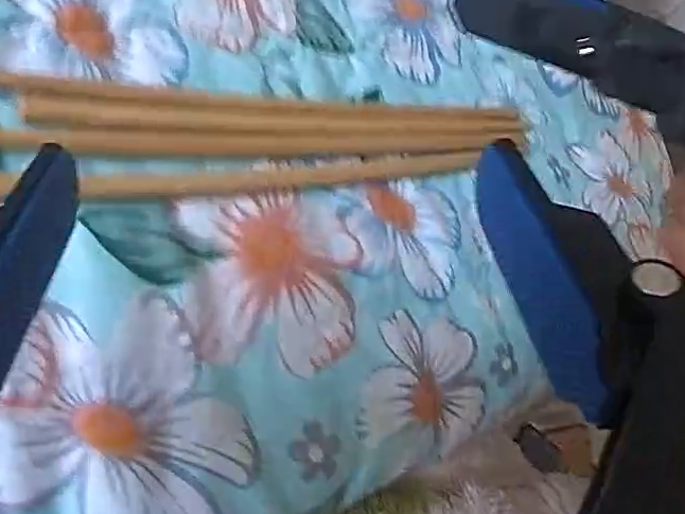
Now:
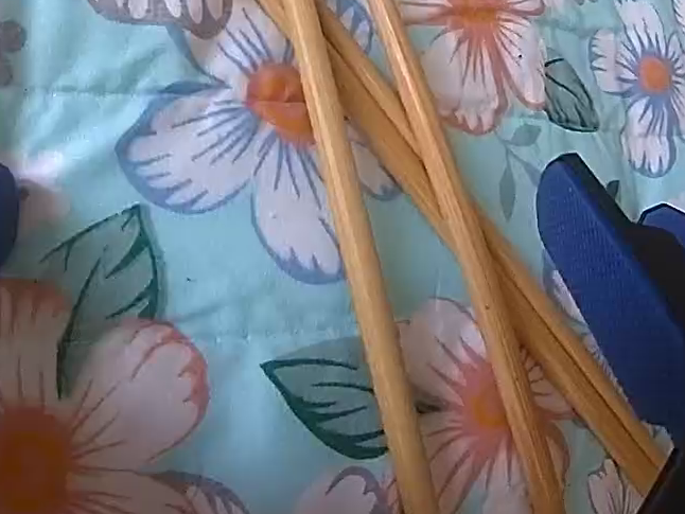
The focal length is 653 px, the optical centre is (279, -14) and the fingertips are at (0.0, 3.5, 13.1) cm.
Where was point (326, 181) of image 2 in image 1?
[119, 85]
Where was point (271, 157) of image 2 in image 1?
[78, 67]
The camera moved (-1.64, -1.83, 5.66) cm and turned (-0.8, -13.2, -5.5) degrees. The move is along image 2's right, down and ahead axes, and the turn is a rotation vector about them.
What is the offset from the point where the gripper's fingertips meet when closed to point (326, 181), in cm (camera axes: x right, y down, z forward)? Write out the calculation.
Same point in image 1: (119, 85)
Lens distortion: small
With the camera's turn undone = (119, 85) rotated by (0.8, 13.2, 5.5) degrees = (265, 65)
Shift in y = 65 - 181 = -116 px
Pixels from centre = 65 - (-14) = 79 px
Depth = (focal length × move down - pixels from centre × move ahead) / shift = (653 × (-1.83) - 79 × 5.66) / (-116) = (-1194.99 - 447.14) / (-116) = -1642.13 / (-116) = 14.2 cm
Right of the camera ≈ 1.0 cm
Down from the camera ≈ 4.4 cm
Offset = (right, down, depth) - fingertips = (1.0, 4.4, 14.2) - (0.0, 3.5, 13.1) = (1.0, 0.9, 1.1) cm
Between the fingers? maybe
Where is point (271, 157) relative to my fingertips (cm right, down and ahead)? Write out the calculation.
Same point in image 1: (78, 67)
Lens distortion: small
With the camera's turn undone = (78, 67) rotated by (0.8, 13.2, 5.5) degrees = (228, 43)
Shift in y = 43 - 157 = -114 px
Pixels from centre = 43 - (-14) = 57 px
Depth = (focal length × move down - pixels from centre × move ahead) / shift = (653 × (-1.83) - 57 × 5.66) / (-114) = (-1194.99 - 322.62) / (-114) = -1517.61 / (-114) = 13.3 cm
Right of the camera = (x - centre x) × depth / focal length = (271 - 279) × 13.3 / 653 = -0.2 cm
Down from the camera = (y - centre y) × depth / focal length = (157 - (-14)) × 13.3 / 653 = 3.5 cm
Offset = (right, down, depth) - fingertips = (-0.2, 3.5, 13.3) - (0.0, 3.5, 13.1) = (-0.2, 0.0, 0.2) cm
Between the fingers? yes
